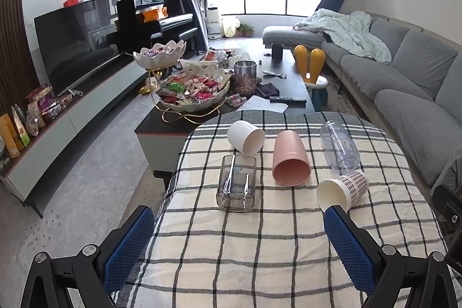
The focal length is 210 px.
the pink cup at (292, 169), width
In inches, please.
2.6in wide.
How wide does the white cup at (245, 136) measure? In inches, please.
I'd put it at 3.4in.
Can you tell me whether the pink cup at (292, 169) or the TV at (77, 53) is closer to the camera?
Should be the pink cup.
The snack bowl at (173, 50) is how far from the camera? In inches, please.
It's roughly 23.3in from the lens.
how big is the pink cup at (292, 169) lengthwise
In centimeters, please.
It comes to about 12.0cm.
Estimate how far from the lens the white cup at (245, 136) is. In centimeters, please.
Looks like 42.9cm.
